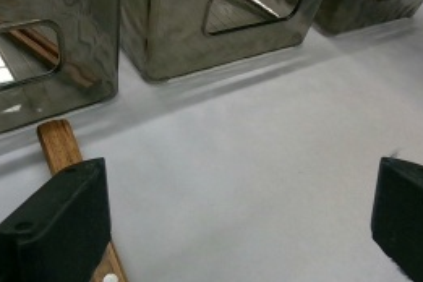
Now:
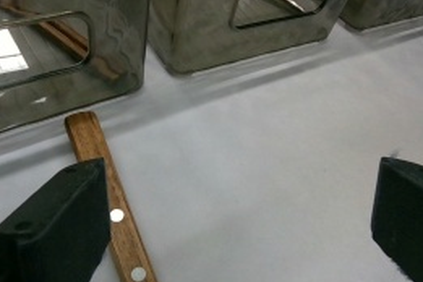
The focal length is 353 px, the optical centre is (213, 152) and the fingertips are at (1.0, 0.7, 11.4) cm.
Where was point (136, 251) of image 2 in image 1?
[109, 258]
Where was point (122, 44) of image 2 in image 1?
[95, 52]
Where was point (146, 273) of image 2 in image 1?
[119, 279]
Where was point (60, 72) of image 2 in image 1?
[32, 80]
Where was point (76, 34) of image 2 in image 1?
[49, 43]
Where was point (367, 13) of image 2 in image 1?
[341, 18]
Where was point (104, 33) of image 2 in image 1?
[76, 41]
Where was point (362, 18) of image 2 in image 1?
[336, 22]
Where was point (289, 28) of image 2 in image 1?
[263, 33]
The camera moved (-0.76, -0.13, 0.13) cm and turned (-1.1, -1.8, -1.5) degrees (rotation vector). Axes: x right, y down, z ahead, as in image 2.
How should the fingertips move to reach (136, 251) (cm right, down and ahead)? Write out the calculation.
Match in image 1: (109, 258)
Lens distortion: small
Without the rotation = (109, 258) rotated by (1.1, 1.8, 1.5) degrees = (119, 247)
Parallax in x = 119 − 136 = -17 px
Pixels from centre = 119 − 213 = -94 px
Depth = (focal length × move right − pixels from centre × move ahead) / parallax = (353 × (-0.76) − (-94) × 0.13) / (-17) = (-268.28 − (-12.22)) / (-17) = -256.06 / (-17) = 15.1 cm
Right of the camera = (x − centre x) × depth / focal length = (136 − 213) × 15.1 / 353 = -3.3 cm
Down from the camera = (y − centre y) × depth / focal length = (251 − 152) × 15.1 / 353 = 4.2 cm
From the fingertips = (right, down, depth) − fingertips = (-3.3, 4.2, 15.1) − (1.0, 0.7, 11.4) = (-4.3, 3.5, 3.7) cm
Between the fingers? no
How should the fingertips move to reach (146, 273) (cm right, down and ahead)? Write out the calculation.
Match in image 1: (119, 279)
Lens distortion: small
Without the rotation = (119, 279) rotated by (1.1, 1.8, 1.5) degrees = (128, 268)
Parallax in x = 128 − 146 = -18 px
Pixels from centre = 128 − 213 = -85 px
Depth = (focal length × move right − pixels from centre × move ahead) / parallax = (353 × (-0.76) − (-85) × 0.13) / (-18) = (-268.28 − (-11.05)) / (-18) = -257.23 / (-18) = 14.3 cm
Right of the camera = (x − centre x) × depth / focal length = (146 − 213) × 14.3 / 353 = -2.7 cm
Down from the camera = (y − centre y) × depth / focal length = (273 − 152) × 14.3 / 353 = 4.9 cm
From the fingertips = (right, down, depth) − fingertips = (-2.7, 4.9, 14.3) − (1.0, 0.7, 11.4) = (-3.7, 4.2, 2.9) cm
Between the fingers? no
